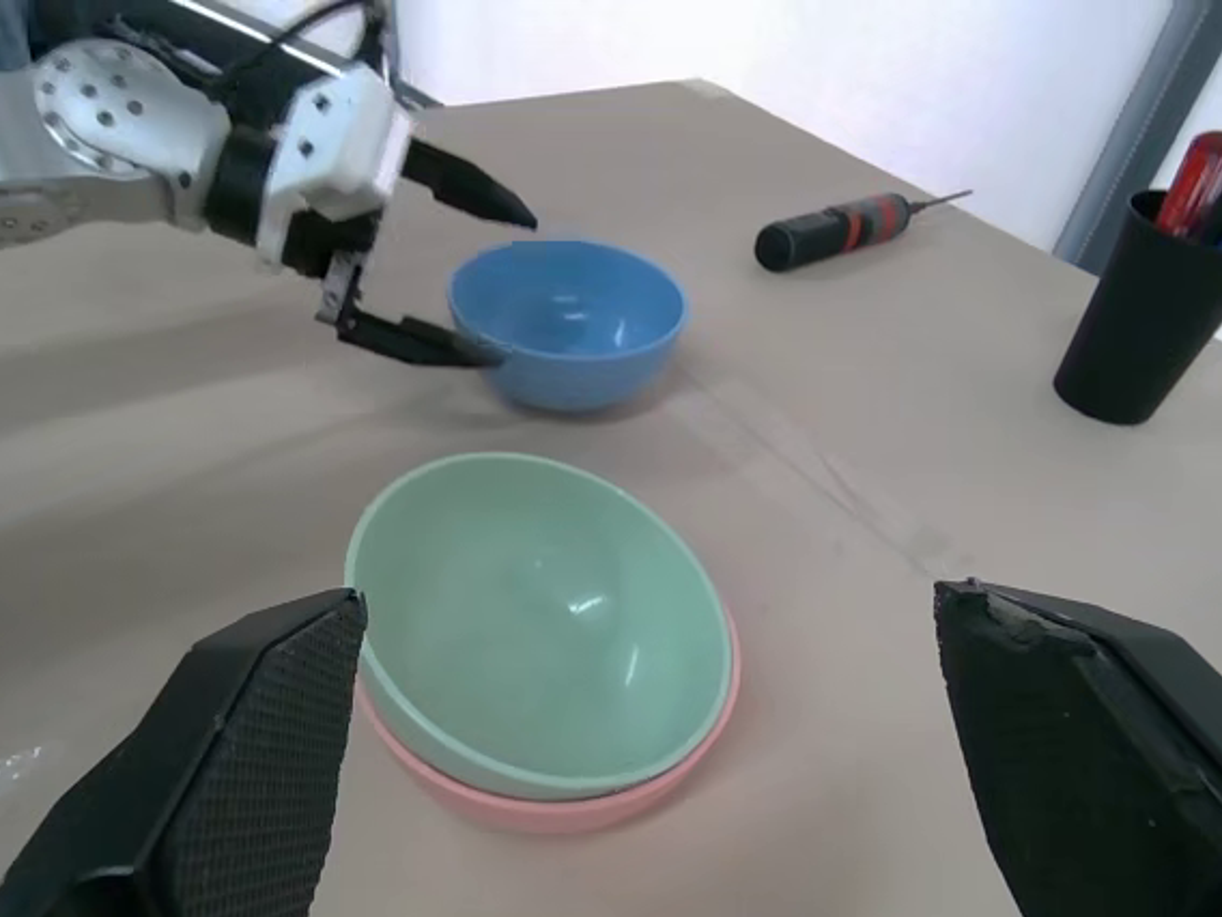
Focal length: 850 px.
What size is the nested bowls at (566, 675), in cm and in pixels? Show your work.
Physical span: about 13.7 cm
Endpoints: (382, 491), (677, 786)
Apparent span = sqrt((677 - 382)^2 + (786 - 491)^2) = 417 px
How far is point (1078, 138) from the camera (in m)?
0.847
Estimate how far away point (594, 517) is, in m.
0.342
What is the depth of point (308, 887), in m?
0.080
